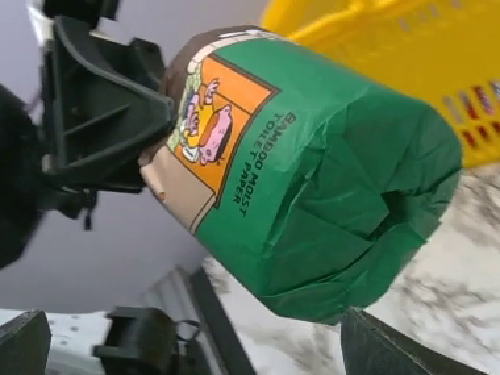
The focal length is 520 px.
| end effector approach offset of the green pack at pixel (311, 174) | 59 millimeters. |
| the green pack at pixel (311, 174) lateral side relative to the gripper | Right. |
